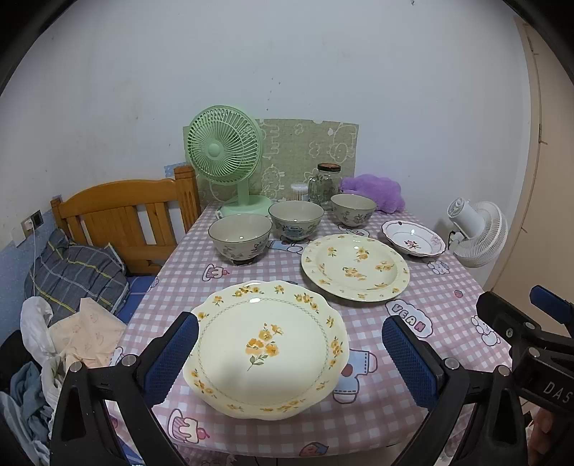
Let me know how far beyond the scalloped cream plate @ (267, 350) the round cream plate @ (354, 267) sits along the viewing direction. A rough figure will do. 16 cm.
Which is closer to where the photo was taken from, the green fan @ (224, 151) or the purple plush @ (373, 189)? The green fan.
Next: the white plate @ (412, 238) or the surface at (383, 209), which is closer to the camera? The white plate @ (412, 238).
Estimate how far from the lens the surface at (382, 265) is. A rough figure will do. 41 cm.
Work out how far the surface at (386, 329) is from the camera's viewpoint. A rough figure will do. 10 cm.
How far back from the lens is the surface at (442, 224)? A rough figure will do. 83 cm.
